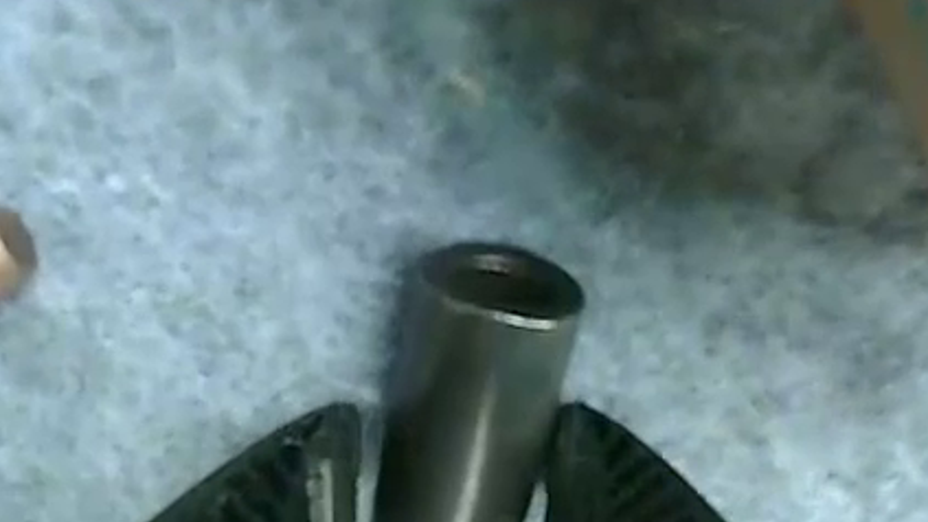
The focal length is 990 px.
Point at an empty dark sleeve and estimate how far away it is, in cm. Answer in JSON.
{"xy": [472, 413], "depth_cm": 10.3}
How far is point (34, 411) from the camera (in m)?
0.12
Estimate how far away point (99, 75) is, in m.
0.10
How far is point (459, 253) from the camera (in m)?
0.11
